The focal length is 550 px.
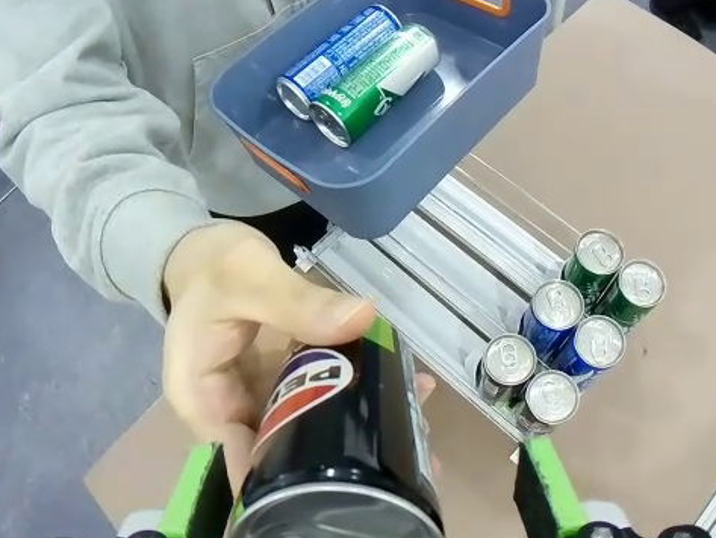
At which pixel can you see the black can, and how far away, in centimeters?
(336, 475), 12.1 centimeters

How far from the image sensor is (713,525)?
0.609 metres

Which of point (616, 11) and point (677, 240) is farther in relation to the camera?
point (616, 11)

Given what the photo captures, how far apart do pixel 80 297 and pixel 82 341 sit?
0.172 metres

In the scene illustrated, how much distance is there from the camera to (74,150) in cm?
35.6

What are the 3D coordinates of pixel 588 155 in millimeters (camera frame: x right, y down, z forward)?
(329, -165, 723)

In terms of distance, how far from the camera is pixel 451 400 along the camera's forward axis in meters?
0.618

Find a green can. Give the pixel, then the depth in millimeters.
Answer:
(376, 82), 461 millimeters

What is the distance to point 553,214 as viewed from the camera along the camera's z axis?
27.28 inches

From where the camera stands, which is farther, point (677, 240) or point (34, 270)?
point (34, 270)

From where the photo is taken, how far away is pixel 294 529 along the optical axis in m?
0.119

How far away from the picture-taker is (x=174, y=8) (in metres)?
0.466

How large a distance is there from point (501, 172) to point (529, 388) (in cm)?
34.7

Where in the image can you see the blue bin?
[342,185]

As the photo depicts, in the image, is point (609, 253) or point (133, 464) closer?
point (609, 253)

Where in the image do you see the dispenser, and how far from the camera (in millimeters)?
(433, 240), 697 millimeters

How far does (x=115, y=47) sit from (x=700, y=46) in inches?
36.40

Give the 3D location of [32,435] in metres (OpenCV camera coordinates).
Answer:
(-1.122, 0.563, 1.578)

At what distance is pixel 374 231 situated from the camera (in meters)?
0.438

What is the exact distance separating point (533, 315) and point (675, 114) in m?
0.495

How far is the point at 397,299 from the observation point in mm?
673

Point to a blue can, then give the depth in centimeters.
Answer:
(336, 53), 47.6 centimeters
